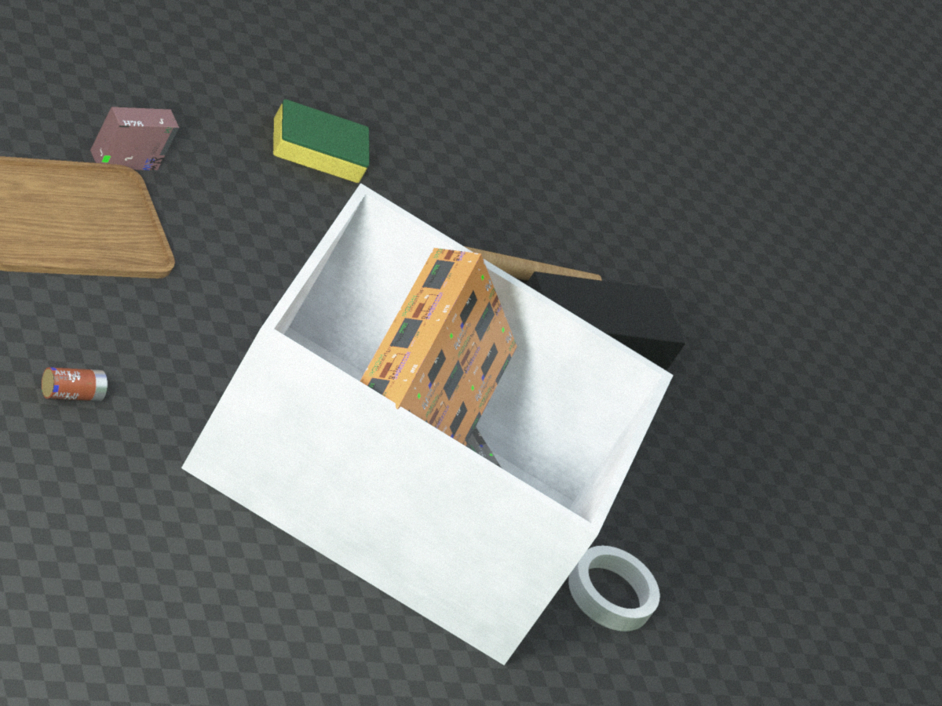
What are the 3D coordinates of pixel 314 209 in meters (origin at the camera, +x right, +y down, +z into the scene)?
(-0.186, -0.171, 3.561)

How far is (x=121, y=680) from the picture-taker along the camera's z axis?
9.603 ft

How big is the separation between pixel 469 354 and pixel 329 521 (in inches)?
9.04

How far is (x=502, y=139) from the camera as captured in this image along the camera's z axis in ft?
12.551

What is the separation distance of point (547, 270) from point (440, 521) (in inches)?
24.48

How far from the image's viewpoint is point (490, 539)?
3085 millimetres

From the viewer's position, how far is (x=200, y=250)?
3.419m

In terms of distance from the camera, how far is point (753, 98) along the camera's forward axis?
415.2 cm

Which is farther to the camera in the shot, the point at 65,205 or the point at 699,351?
the point at 699,351

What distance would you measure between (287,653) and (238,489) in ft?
0.668

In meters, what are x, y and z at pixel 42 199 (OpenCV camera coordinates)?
(-0.479, -0.172, 3.356)

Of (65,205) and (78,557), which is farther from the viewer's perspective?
(65,205)

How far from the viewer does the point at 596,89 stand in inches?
157.37

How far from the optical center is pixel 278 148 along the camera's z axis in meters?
3.588

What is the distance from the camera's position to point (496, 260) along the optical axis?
11.834ft

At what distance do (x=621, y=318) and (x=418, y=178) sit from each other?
12.77 inches

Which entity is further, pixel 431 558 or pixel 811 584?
pixel 811 584
